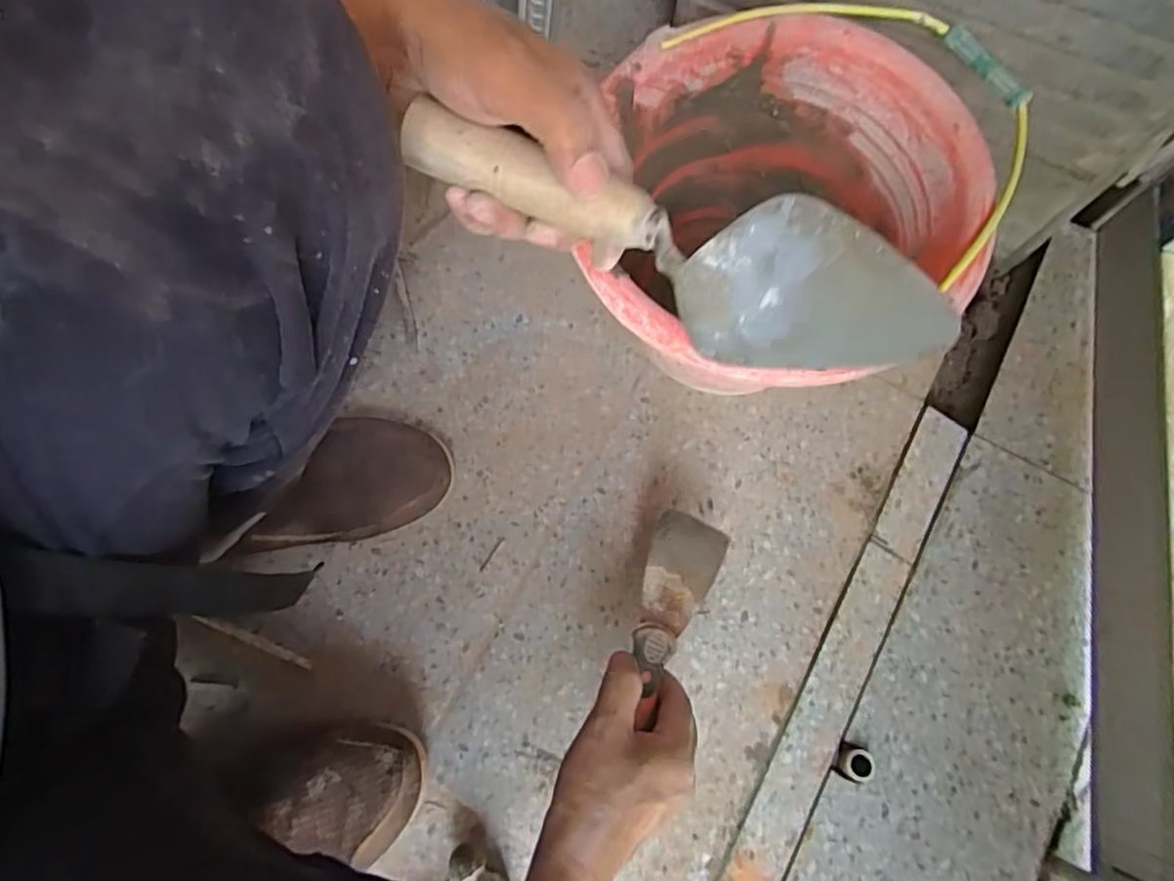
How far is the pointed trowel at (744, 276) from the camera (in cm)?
28.3
